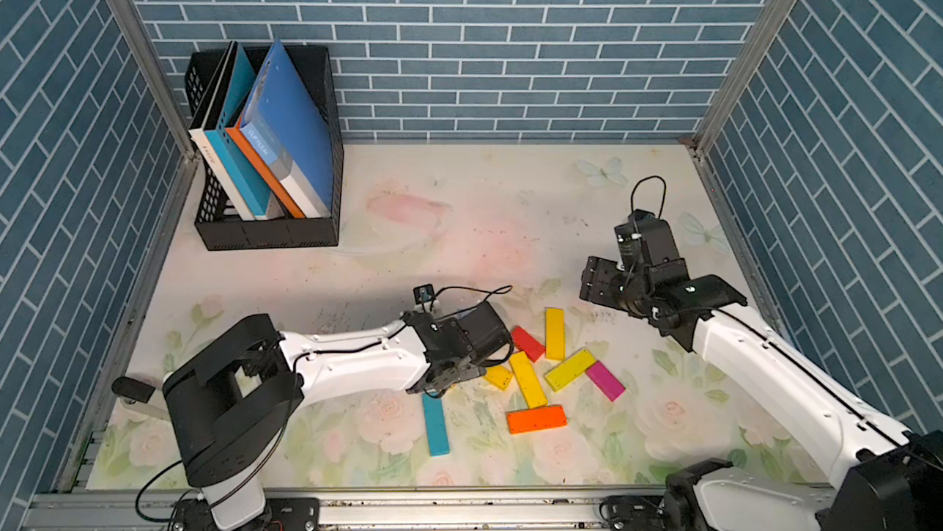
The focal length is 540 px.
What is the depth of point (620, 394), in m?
0.875
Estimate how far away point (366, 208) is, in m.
1.123
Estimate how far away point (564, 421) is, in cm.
84.1
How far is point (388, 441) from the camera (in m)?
0.833
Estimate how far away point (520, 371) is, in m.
0.893
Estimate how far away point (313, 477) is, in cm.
80.0
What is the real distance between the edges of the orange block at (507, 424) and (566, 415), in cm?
9.5
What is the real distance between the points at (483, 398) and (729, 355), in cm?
43.0
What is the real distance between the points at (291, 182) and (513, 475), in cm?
58.3
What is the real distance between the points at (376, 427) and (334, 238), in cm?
35.4
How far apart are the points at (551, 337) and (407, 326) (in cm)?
40.2
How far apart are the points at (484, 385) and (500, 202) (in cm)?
39.3
